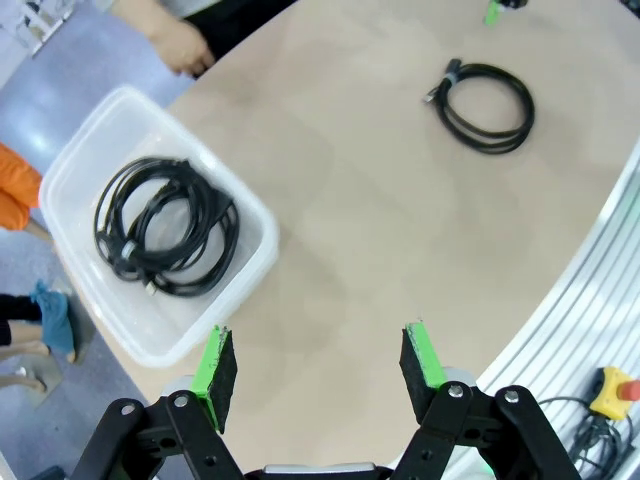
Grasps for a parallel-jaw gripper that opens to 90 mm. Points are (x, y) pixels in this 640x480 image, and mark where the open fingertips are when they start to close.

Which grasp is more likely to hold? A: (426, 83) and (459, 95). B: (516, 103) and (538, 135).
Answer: A

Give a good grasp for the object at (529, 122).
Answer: [[435, 80], [459, 92]]

